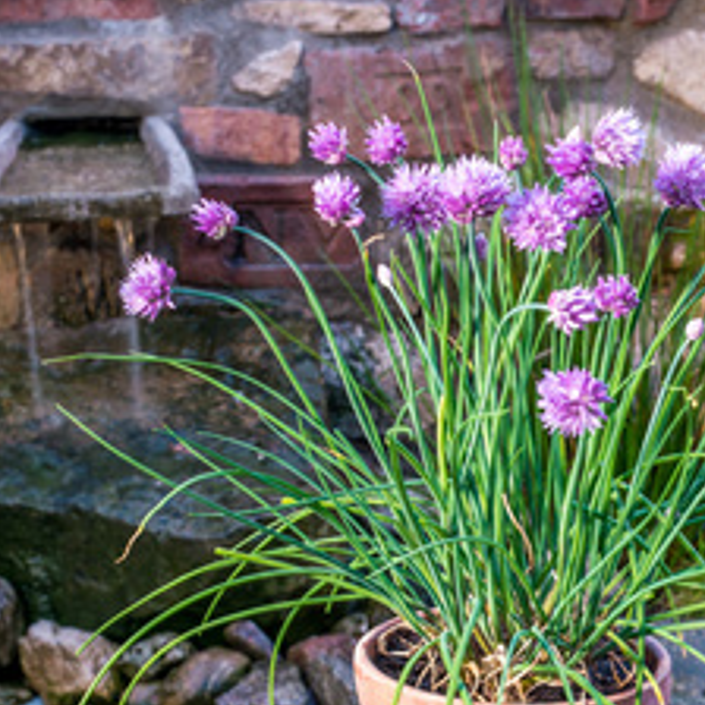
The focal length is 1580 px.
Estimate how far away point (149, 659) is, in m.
3.156
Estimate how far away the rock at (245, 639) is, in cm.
321.9
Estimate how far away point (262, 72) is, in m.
3.723
